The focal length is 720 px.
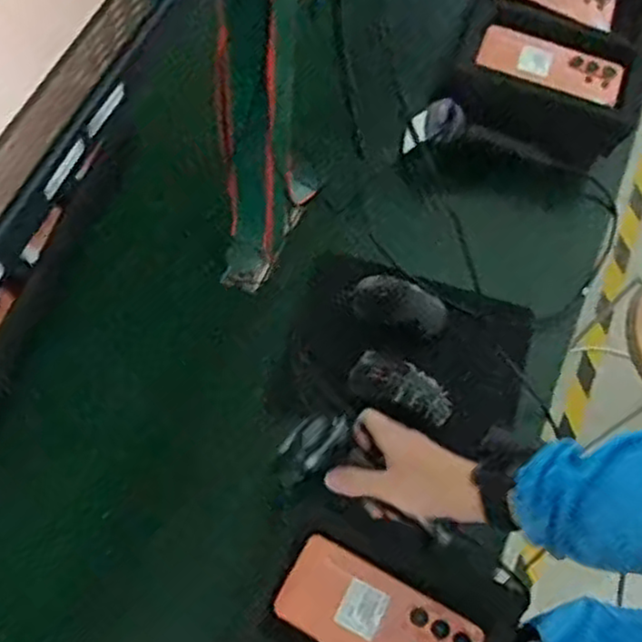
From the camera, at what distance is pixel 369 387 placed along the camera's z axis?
2.587 feet

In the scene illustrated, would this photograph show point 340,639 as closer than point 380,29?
Yes

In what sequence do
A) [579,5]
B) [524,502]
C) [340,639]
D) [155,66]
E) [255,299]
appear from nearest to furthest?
[524,502] < [340,639] < [155,66] < [255,299] < [579,5]

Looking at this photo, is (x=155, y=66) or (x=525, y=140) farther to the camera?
(x=525, y=140)

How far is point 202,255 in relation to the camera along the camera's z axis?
0.833m

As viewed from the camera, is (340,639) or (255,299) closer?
(340,639)

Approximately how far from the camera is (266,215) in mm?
797

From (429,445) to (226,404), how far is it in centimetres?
29.0

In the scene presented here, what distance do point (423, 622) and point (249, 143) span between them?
50.9 centimetres

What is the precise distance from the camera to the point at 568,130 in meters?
0.910

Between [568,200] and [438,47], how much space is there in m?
0.252

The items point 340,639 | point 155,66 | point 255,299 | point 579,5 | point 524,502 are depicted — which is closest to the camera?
point 524,502

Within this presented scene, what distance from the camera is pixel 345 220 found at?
88.3 cm

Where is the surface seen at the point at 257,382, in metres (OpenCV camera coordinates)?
(-0.073, 0.071, 0.811)

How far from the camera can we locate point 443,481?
606 mm

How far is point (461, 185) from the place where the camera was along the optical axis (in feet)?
3.114

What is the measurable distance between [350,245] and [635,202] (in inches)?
54.95

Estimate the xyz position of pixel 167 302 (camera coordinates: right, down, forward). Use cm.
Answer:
(-18.1, -2.0, 83.9)

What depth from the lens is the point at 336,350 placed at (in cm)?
80.6

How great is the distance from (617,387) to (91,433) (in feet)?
4.040

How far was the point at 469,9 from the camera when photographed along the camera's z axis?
94.0 centimetres

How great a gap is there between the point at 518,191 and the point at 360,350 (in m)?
0.317

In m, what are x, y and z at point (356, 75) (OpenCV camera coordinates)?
(0.042, -0.299, 0.906)
